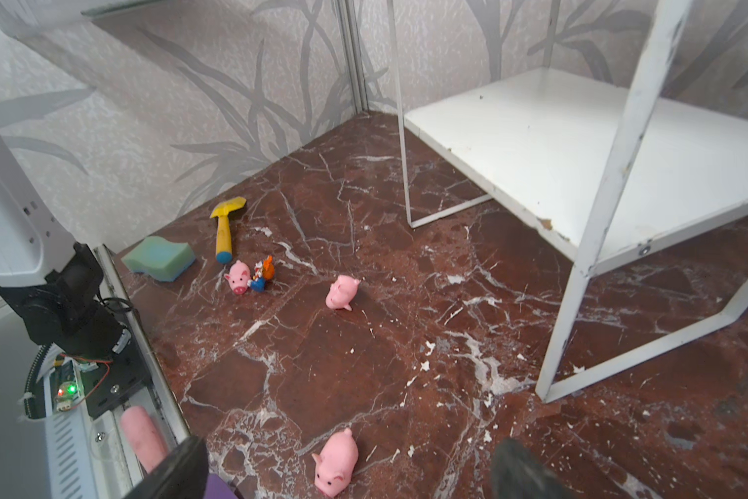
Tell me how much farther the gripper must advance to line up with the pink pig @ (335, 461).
11.9 cm.
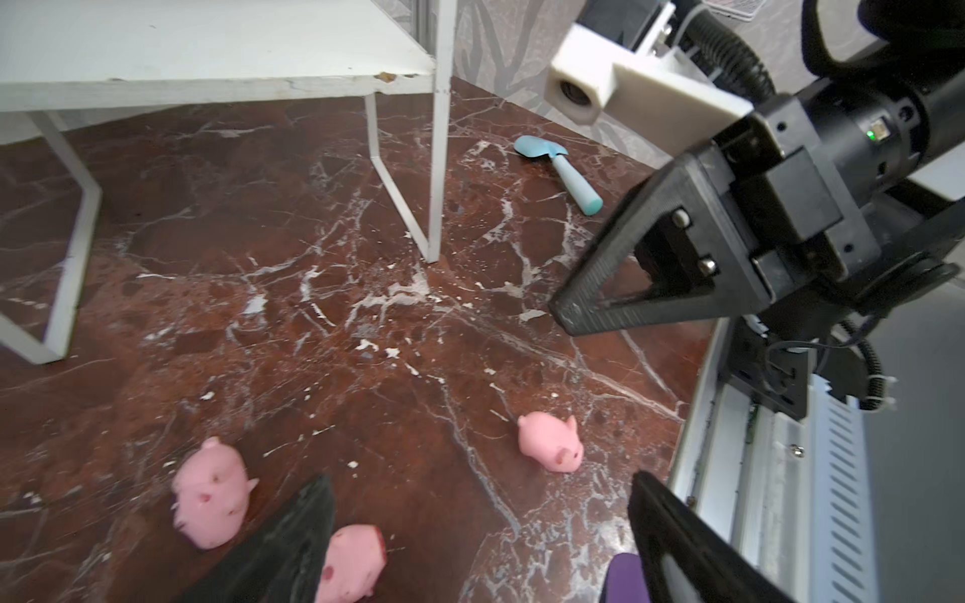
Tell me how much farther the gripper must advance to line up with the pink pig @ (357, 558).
3.8 cm.
